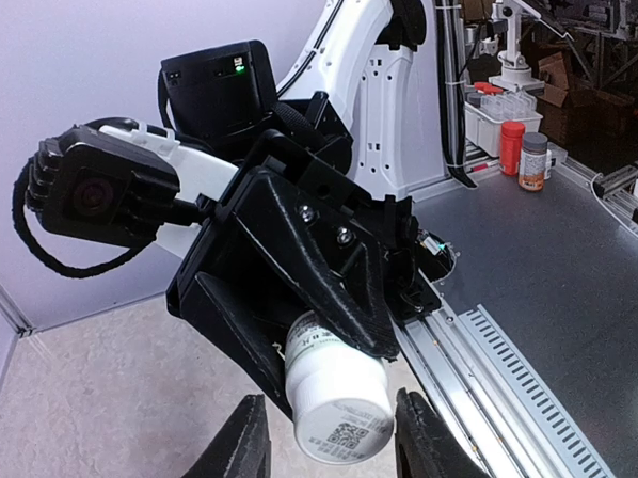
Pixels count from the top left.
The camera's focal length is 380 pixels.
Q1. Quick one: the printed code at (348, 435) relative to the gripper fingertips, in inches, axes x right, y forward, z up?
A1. [0.2, -0.4, -0.1]

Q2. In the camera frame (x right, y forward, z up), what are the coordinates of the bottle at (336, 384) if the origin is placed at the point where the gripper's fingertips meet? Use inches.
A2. [0.0, -0.4, 0.5]

